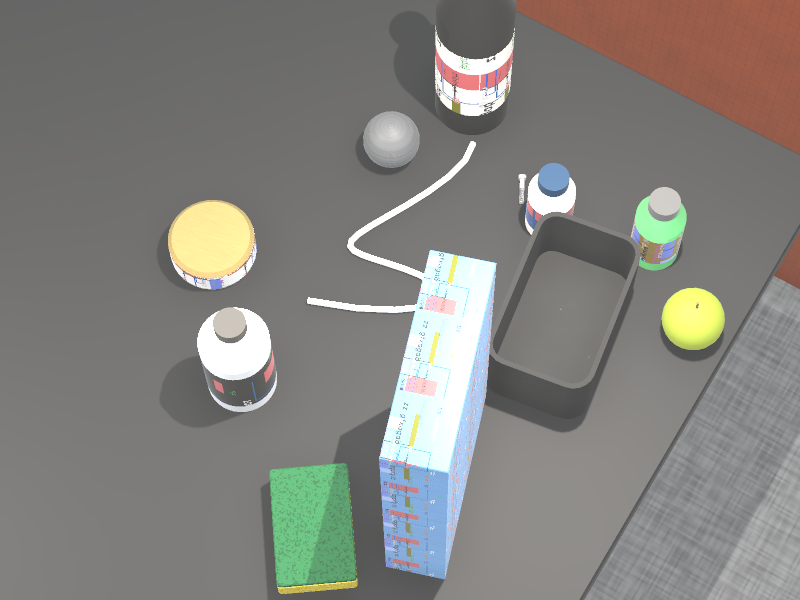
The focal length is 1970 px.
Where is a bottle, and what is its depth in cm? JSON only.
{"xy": [237, 359], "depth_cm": 179.5}
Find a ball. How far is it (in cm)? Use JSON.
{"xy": [391, 139], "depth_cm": 194.9}
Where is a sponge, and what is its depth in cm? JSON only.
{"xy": [313, 528], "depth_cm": 181.3}
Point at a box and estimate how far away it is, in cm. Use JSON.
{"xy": [436, 413], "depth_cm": 156.4}
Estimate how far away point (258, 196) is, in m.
1.985
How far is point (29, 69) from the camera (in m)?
2.048
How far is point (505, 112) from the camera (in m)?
2.010
